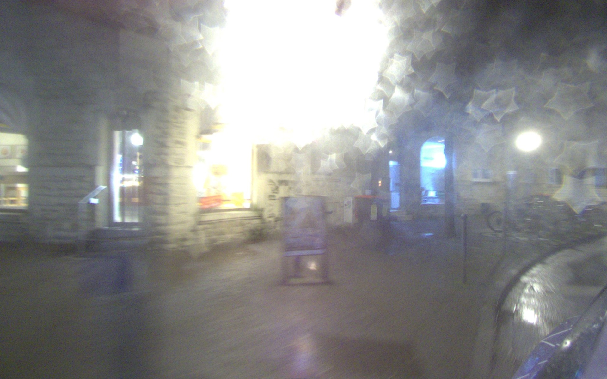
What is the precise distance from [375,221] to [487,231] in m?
3.46

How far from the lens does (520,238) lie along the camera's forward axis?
8.64m

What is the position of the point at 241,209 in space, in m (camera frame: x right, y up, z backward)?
(-1.42, -0.55, -7.63)

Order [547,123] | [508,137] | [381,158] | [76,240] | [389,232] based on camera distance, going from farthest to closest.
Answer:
[547,123] → [508,137] → [381,158] → [389,232] → [76,240]

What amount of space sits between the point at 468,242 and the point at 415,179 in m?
6.16

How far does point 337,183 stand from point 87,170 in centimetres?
692

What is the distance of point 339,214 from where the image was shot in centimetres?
1052

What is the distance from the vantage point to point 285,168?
8.87 m

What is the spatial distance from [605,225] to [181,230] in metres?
15.0

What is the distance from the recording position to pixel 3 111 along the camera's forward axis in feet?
21.0

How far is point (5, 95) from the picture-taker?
657 cm

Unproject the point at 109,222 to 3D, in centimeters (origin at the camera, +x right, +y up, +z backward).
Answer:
(-409, -76, -675)

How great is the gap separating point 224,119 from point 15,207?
4.92 metres

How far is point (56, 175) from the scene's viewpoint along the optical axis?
6646 mm

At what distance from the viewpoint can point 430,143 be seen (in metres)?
16.3

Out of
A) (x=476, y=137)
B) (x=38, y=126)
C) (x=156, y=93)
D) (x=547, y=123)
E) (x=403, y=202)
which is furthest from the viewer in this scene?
(x=547, y=123)

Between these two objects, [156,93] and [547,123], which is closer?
[156,93]

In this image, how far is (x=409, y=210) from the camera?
44.0ft

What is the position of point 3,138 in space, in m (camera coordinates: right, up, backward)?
(-7.78, 1.19, -8.24)

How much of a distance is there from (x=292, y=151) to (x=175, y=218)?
3932mm

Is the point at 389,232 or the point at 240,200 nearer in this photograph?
the point at 240,200

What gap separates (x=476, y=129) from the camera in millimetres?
16223

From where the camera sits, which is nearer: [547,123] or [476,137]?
[476,137]
